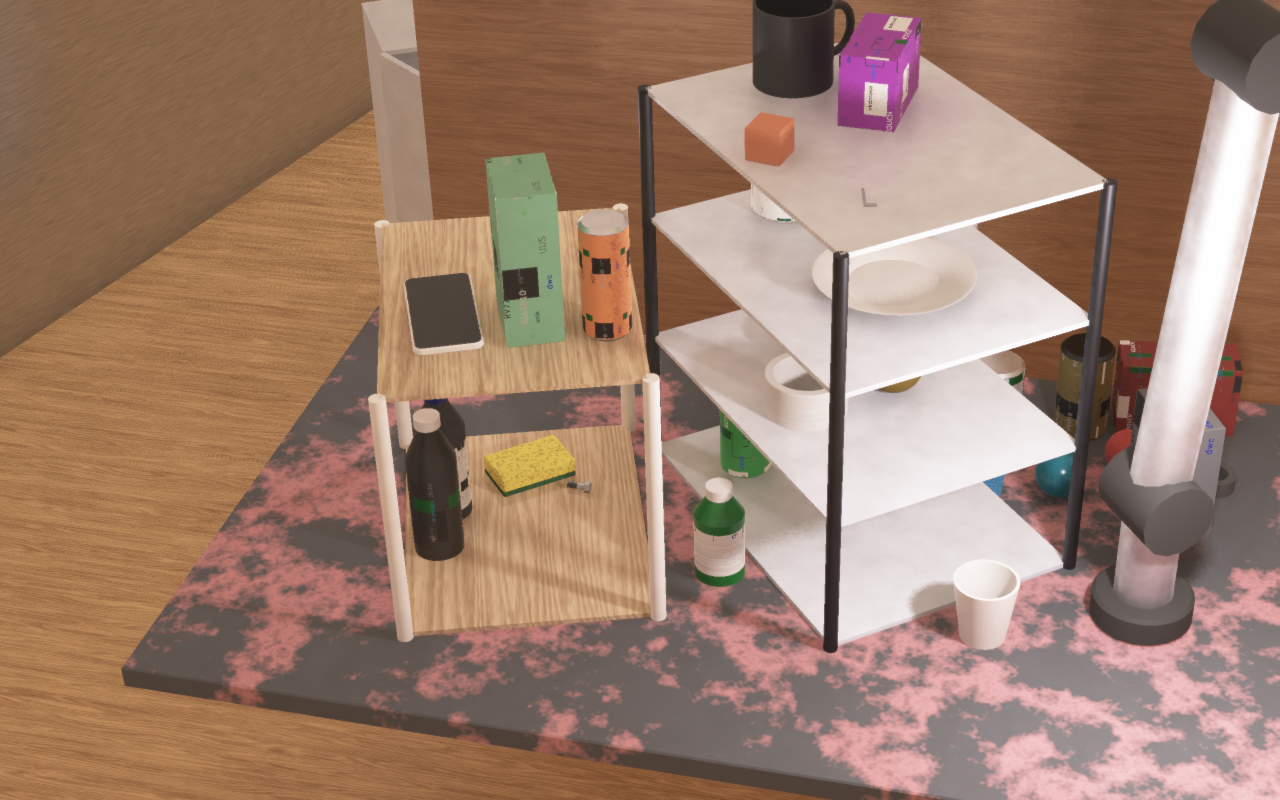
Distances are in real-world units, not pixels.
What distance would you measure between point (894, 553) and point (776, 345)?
0.29 metres

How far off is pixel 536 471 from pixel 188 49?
2.43 meters

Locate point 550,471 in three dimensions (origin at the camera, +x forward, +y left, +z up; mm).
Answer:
(2488, 108, -87)

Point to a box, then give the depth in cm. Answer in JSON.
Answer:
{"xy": [526, 249], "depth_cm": 211.2}

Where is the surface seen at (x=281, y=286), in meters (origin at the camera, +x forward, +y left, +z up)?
(4.509, 0.787, 0.249)

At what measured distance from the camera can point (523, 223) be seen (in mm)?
2095

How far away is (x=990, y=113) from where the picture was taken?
2.21 metres

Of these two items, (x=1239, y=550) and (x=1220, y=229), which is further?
(x=1239, y=550)

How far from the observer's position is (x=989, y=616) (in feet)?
7.19

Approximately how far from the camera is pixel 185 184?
4.68 metres

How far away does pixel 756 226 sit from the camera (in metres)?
2.35

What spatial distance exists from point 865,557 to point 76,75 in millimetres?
2549

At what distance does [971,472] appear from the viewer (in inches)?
87.17

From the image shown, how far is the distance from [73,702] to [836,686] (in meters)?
1.67

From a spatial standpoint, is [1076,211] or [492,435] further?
[1076,211]

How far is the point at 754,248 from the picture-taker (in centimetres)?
231.0

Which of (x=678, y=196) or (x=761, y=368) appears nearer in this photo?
(x=761, y=368)

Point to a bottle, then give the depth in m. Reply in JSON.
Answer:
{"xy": [719, 536], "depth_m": 2.290}

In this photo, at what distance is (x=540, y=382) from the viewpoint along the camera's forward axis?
2115mm
